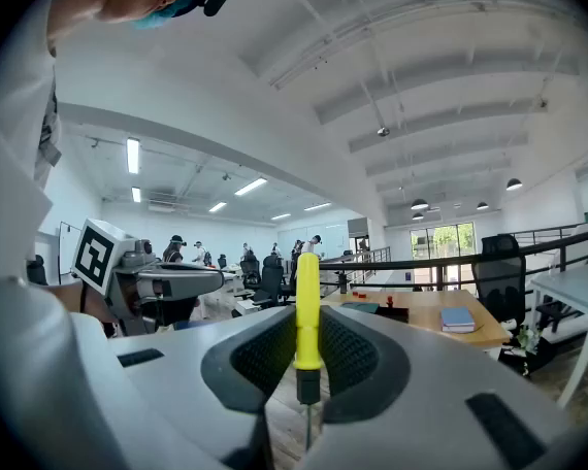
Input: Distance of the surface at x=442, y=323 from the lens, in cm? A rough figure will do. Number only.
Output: 54
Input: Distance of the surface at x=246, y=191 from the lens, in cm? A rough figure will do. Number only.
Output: 403
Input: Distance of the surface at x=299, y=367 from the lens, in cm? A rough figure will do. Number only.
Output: 9
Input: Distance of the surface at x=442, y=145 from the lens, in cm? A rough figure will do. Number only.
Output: 290
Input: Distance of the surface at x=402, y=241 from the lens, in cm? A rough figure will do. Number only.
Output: 620
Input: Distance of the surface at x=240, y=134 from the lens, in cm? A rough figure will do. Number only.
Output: 142
